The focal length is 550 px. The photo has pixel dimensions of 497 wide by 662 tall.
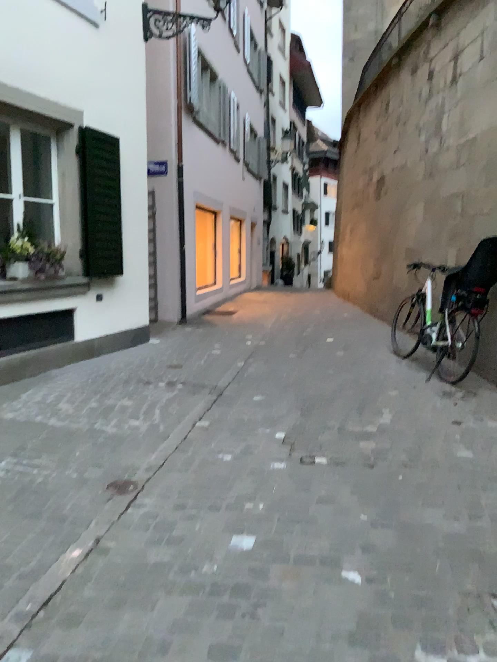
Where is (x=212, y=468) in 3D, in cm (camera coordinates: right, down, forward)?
(-21, 87, 330)

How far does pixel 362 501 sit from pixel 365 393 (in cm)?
214

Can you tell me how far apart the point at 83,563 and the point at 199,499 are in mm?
734

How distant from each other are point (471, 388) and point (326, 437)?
1810 millimetres

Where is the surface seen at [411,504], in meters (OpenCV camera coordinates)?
(0.83, 0.92, 2.78)

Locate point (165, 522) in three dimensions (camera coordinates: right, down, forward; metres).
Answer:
(-0.39, 0.96, 2.65)

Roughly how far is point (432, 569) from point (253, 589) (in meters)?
0.73

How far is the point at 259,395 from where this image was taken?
488 centimetres

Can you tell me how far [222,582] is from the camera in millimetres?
2154

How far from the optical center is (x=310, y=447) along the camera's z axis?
3.62 meters

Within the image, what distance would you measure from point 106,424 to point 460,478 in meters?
2.43

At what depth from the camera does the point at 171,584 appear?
215 cm

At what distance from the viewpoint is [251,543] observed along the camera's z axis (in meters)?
2.44

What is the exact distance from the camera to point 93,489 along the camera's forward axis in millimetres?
2998

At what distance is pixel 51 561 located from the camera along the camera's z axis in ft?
7.61

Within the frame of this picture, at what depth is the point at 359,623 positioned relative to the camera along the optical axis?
1.90 meters

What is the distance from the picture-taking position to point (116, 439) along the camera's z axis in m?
3.72
